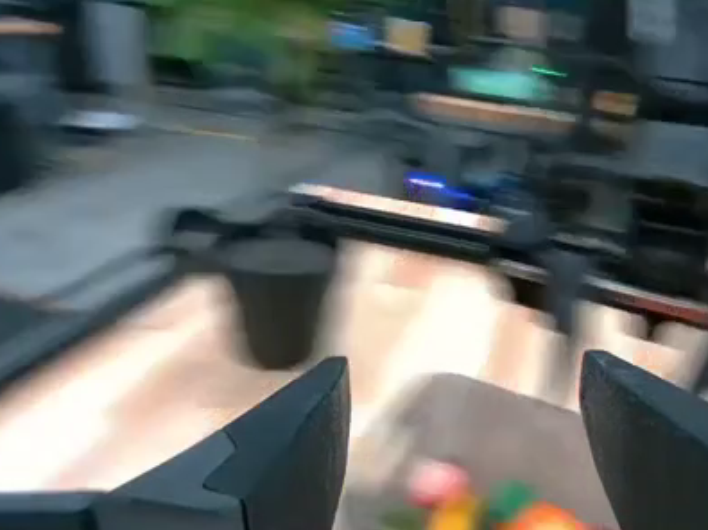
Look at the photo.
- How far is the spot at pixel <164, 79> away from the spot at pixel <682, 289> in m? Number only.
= 6.30
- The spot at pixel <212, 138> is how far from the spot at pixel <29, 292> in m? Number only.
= 2.94
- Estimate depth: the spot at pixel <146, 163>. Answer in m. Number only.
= 4.33
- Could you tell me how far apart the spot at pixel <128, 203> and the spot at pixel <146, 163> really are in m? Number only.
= 0.88
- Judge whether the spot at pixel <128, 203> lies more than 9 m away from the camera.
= No.
